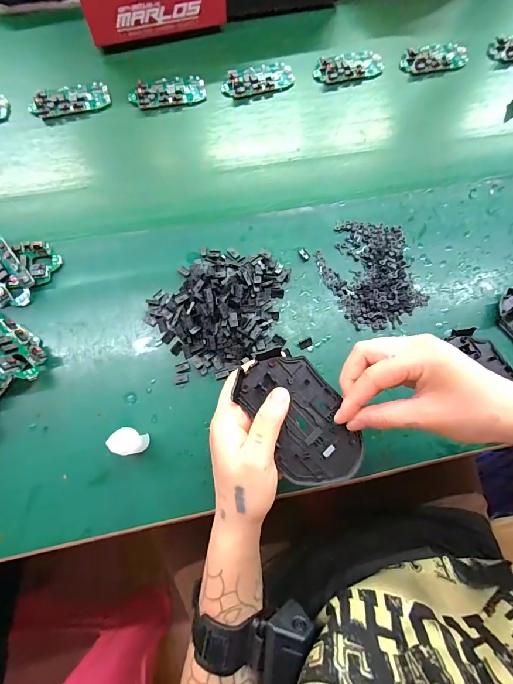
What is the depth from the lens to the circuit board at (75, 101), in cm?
44.2
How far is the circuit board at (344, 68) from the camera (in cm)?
48.3
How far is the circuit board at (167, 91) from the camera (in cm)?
45.2
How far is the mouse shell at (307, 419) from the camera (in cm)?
27.5
